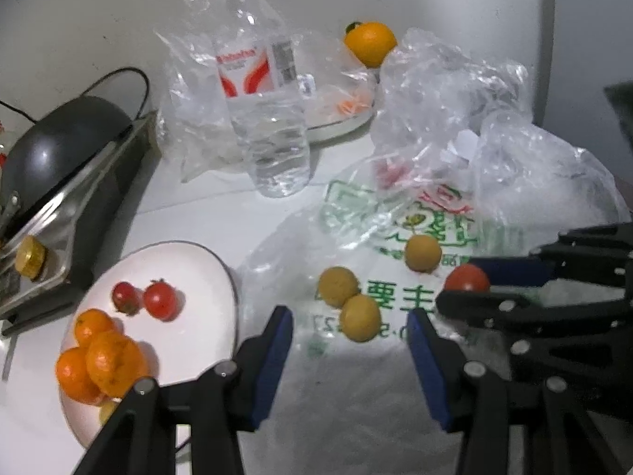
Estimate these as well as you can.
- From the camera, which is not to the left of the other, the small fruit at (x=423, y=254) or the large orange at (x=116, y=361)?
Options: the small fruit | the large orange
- the small fruit
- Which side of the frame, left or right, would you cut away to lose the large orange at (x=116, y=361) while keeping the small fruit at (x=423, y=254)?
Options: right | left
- left
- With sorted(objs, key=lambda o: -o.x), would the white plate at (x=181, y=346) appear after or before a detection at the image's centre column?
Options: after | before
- after
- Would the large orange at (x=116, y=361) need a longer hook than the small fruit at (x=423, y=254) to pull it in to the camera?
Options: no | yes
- no
